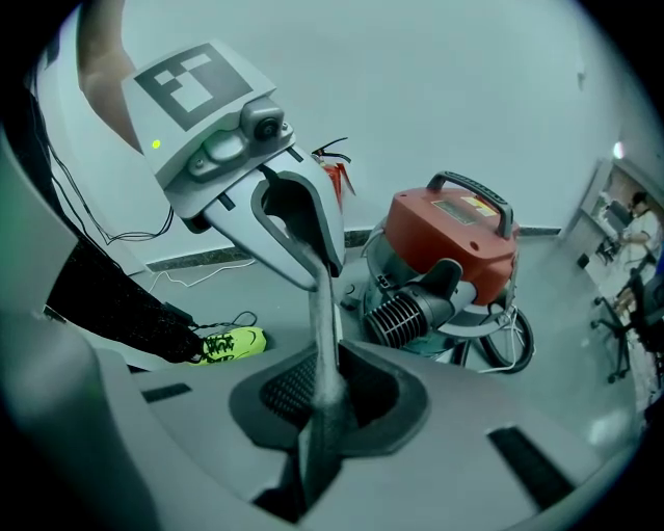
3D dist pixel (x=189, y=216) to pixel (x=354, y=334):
51.2 centimetres
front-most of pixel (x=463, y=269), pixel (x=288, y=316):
pixel (x=463, y=269)
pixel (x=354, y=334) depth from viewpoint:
48.6 centimetres
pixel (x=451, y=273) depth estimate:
12.4 centimetres
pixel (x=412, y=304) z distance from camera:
14.7 centimetres
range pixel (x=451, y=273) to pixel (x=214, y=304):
81.8 centimetres
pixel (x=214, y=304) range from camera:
60.0 centimetres
